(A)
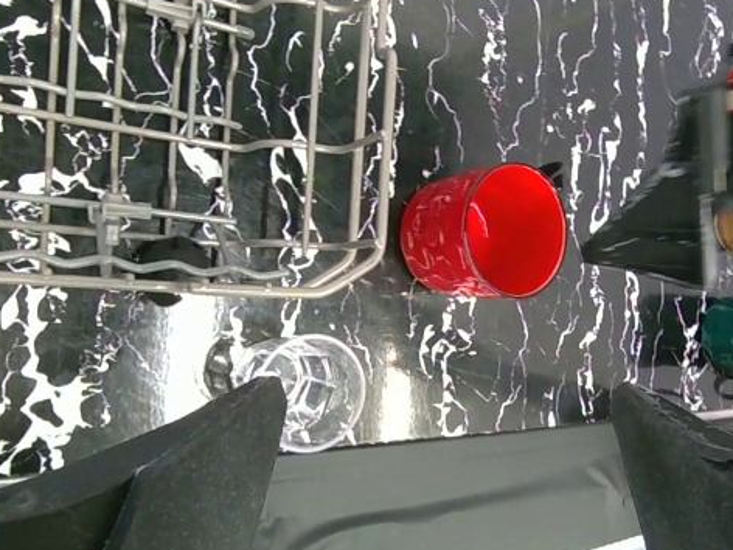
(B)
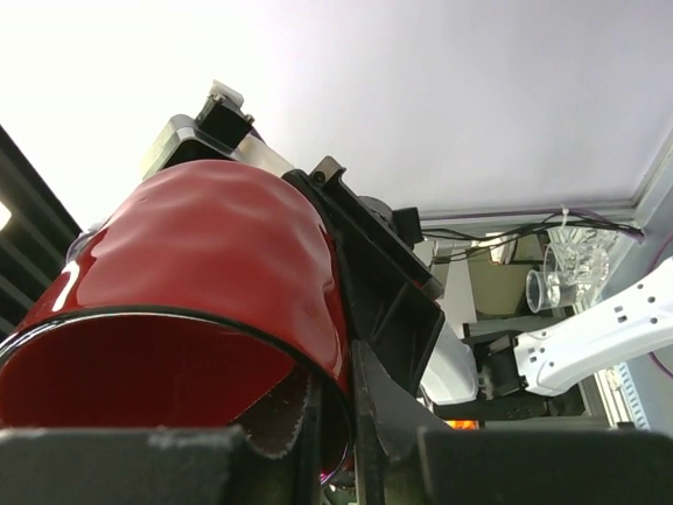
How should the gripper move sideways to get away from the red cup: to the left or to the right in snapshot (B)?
right
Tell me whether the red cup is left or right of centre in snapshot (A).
right
